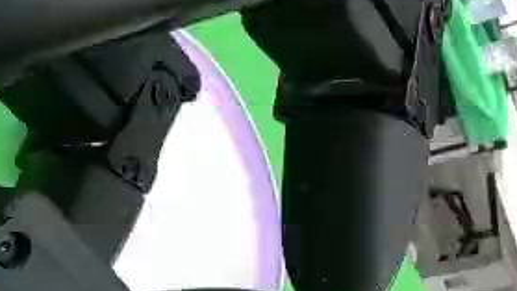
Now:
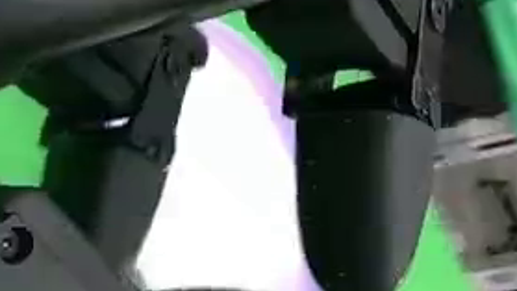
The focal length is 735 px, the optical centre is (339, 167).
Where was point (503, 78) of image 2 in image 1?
[449, 82]
